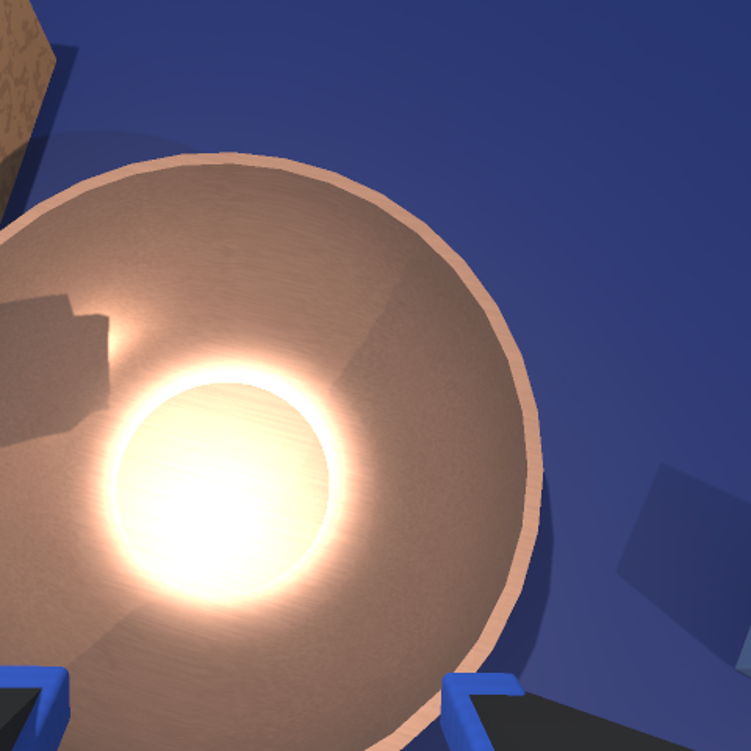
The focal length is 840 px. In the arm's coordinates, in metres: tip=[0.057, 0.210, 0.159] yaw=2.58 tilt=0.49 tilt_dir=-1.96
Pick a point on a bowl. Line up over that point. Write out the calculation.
Bowl: pixel (212, 462)
Where the gripper would land: (287, 683)
Offset right in the picture ≈ -0.021 m
Offset up in the picture ≈ 0.053 m
Picture right, in the arm's axes = (cos(yaw), sin(yaw)) = (cos(2.58), sin(2.58)) = (-0.846, 0.533)
Picture up, in the arm's axes = (-sin(yaw), cos(yaw)) = (-0.533, -0.846)
Move = offset right × picture right + offset up × picture up = -0.021 × (-0.846, 0.533) + 0.053 × (-0.533, -0.846) = (-0.010, -0.056) m
New position = tip + move = (0.057, 0.210) + (-0.010, -0.056) = (0.047, 0.154) m
Length of the move = √((-0.010)² + (-0.056)²) = 0.057 m
Already lined up (within 0.02 m)? 0.057 ≥ 0.02, so no
